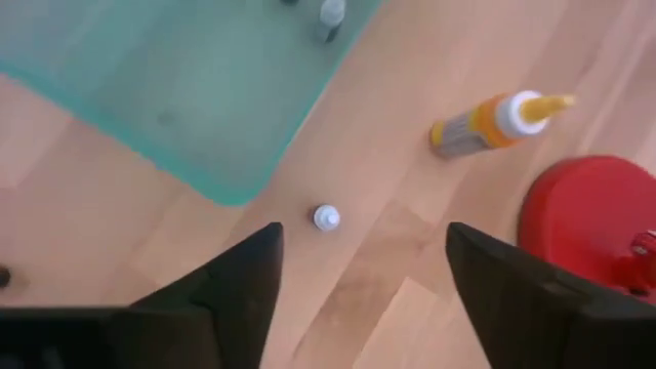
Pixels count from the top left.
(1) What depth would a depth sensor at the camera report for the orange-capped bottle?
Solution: roughly 8.4 in
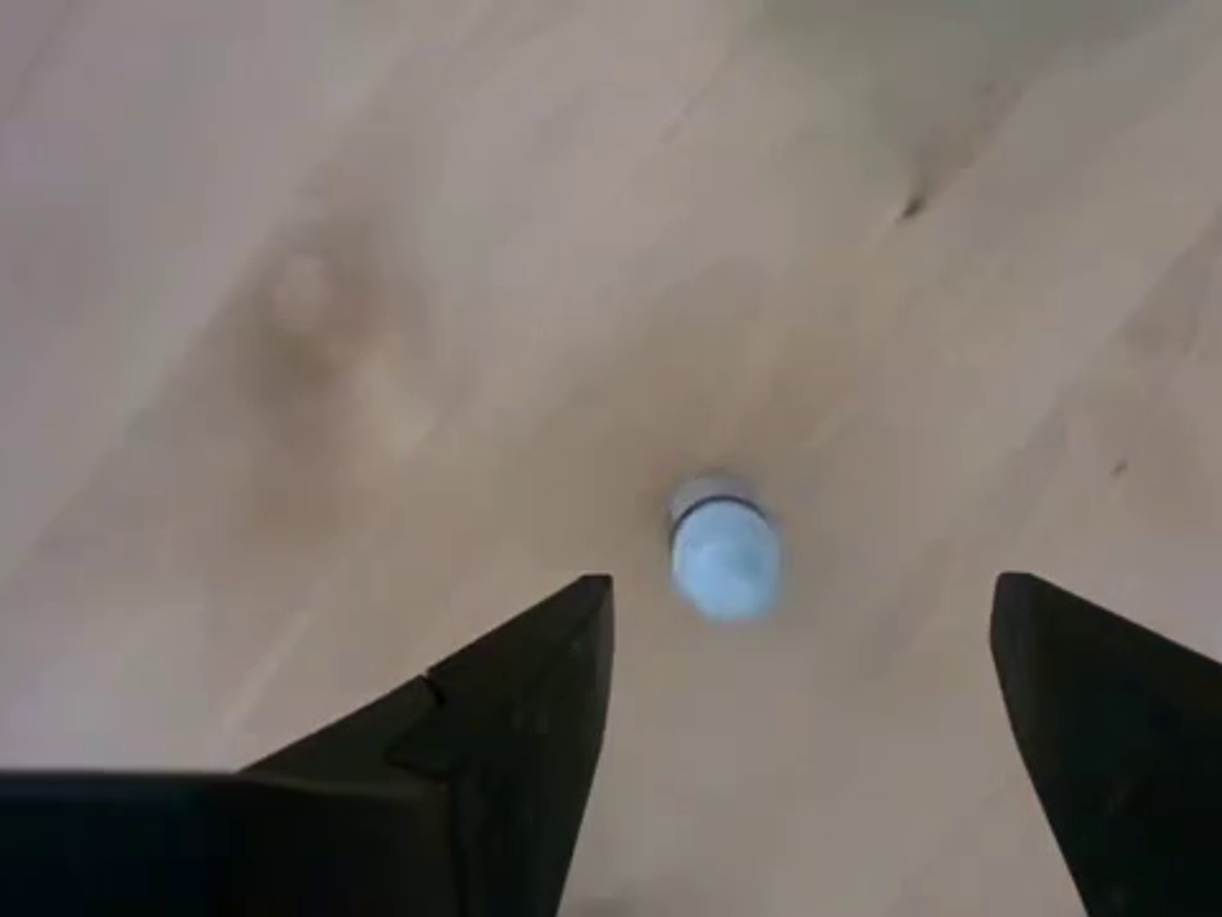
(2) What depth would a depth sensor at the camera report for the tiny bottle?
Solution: roughly 5.5 in
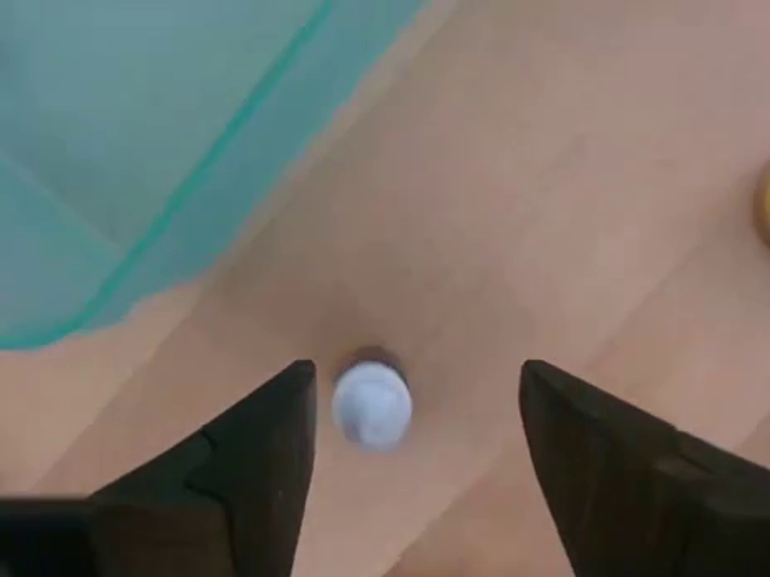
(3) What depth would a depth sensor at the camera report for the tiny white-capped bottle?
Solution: roughly 4.8 in
